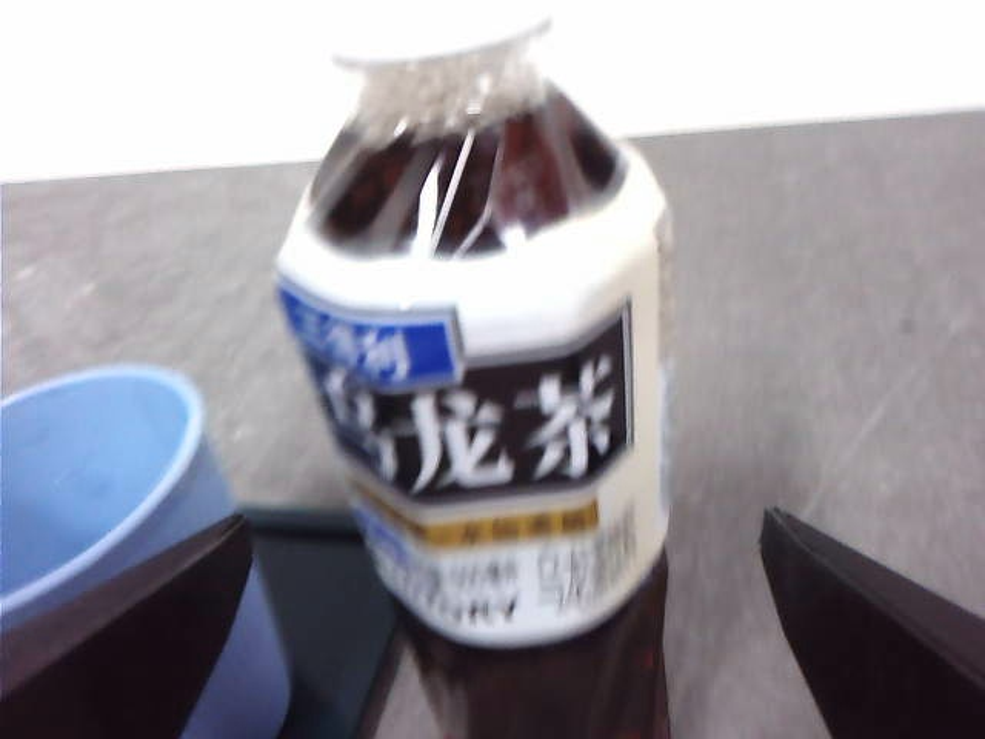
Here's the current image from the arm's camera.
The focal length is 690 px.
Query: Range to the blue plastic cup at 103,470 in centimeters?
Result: 21 centimetres
